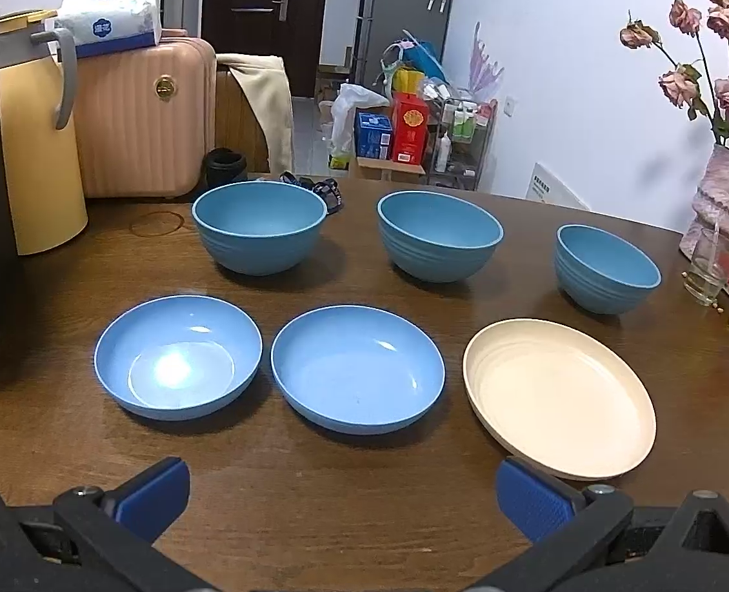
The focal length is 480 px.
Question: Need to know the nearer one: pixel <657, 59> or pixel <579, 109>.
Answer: It looks like pixel <657, 59> is nearer.

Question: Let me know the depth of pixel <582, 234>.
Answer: I'd say 61.0 cm.

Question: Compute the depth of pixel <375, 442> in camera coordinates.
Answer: Looks like 36.2 cm.

